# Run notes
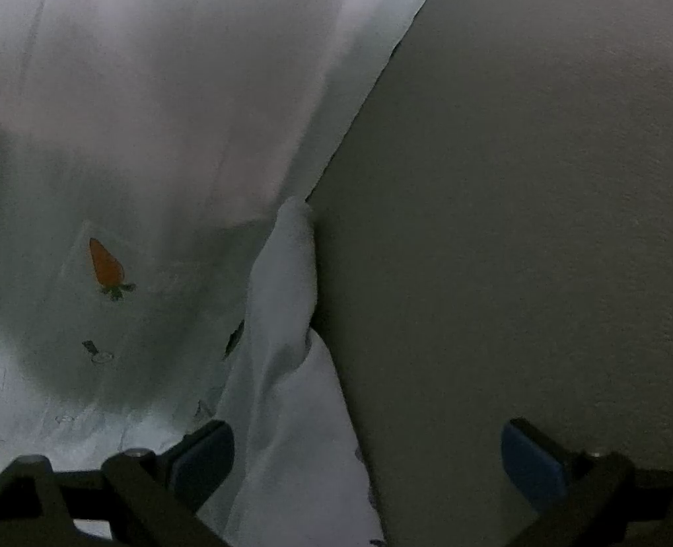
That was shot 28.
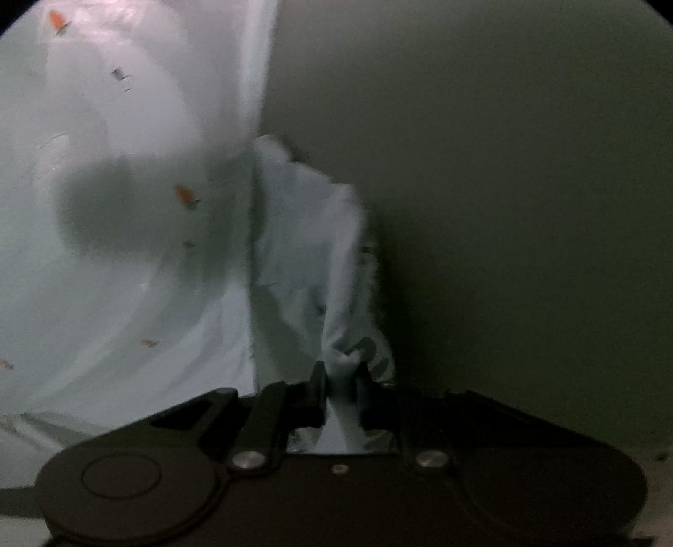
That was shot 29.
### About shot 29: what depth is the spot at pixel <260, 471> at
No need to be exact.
5 cm

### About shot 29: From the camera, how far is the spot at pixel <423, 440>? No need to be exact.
6 cm

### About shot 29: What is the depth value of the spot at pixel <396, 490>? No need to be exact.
5 cm

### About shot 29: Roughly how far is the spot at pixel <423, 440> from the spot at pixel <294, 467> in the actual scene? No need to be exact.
3 cm

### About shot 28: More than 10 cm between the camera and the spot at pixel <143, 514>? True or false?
false

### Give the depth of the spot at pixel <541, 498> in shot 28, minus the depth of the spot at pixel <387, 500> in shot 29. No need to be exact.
5 cm

